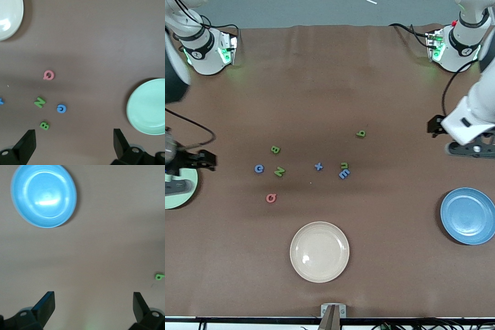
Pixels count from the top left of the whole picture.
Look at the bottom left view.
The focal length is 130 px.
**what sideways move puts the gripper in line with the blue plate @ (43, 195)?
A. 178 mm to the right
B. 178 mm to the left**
B.

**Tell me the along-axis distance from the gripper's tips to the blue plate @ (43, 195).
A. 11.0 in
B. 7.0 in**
A.

